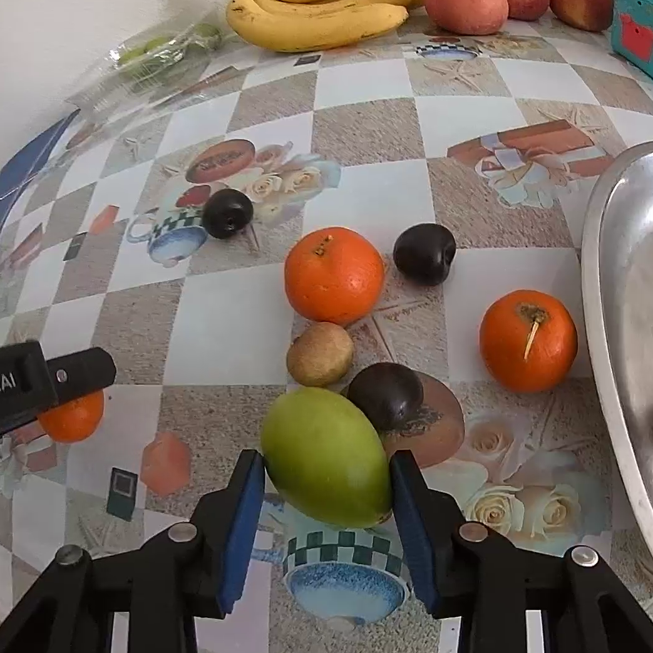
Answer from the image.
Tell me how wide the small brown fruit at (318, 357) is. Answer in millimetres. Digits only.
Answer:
26
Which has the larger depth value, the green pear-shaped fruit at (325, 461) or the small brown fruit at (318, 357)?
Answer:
small brown fruit
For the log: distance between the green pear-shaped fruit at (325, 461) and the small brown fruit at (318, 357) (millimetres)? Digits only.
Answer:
46
